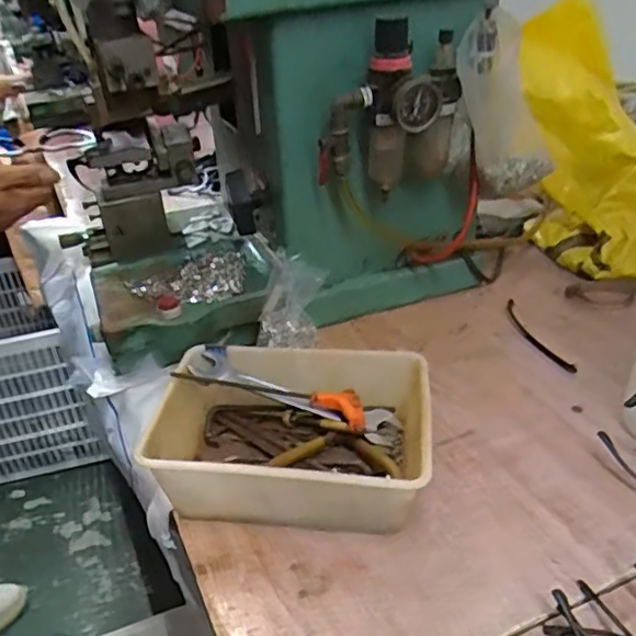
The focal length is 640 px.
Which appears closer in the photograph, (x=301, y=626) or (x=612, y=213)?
(x=301, y=626)

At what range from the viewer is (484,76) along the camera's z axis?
58.4 centimetres

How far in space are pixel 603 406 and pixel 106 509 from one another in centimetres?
119.7

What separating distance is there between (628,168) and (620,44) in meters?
0.980

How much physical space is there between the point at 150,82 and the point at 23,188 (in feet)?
0.570

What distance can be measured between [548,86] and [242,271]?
40.6 cm

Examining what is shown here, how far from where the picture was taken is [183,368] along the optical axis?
53.9cm

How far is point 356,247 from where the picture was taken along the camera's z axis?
683 mm

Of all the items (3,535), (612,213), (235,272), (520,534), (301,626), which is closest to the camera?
(301,626)

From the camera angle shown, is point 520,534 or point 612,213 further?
point 612,213

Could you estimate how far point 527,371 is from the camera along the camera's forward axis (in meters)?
0.618

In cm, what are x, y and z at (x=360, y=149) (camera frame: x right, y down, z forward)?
(3.8, -15.3, 59.7)

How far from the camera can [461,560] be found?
0.438 metres

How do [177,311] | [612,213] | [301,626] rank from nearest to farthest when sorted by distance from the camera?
[301,626] → [177,311] → [612,213]

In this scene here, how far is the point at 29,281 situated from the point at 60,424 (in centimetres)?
44.1

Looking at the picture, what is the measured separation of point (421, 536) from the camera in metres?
0.456

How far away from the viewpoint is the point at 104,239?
29.86 inches

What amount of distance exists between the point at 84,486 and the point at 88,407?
0.212m

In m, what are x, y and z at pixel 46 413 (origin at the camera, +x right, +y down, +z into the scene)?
(-0.638, 0.225, 1.468)

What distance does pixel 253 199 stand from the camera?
0.705 metres

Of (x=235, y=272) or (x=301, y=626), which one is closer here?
(x=301, y=626)

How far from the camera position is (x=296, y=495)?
43.3cm

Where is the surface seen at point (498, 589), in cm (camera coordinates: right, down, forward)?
(11.6, 17.6, 41.7)
